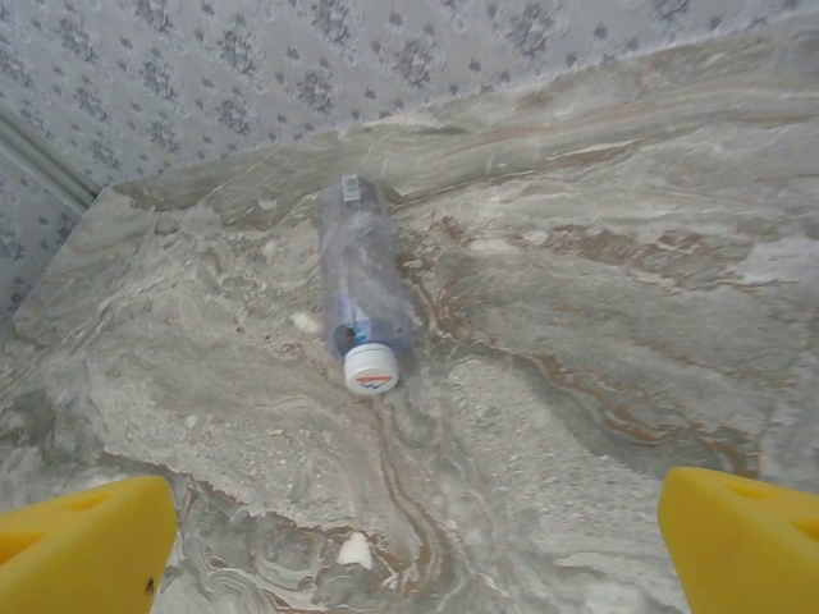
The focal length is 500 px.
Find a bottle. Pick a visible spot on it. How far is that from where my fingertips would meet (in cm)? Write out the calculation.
Where the fingertips would meet: pixel (416, 496), depth ~ 9.3 cm
Bottle: pixel (361, 301), depth ~ 33.2 cm
Forward = object depth - fingertip depth = 33.2 - 9.3 = 23.9 cm
Right of the fingertips ~ -3.4 cm
Down from the fingertips ~ -4.0 cm
Total distance = sqrt(forward**2 + right**2 + down**2) = sqrt(23.9**2 + (-3.4)**2 + (-4.0)**2) = 24.5 cm
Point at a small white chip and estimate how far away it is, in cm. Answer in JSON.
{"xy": [348, 551], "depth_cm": 27.8}
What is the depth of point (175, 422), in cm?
38.5
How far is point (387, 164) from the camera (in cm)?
47.2
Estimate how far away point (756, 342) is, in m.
0.26
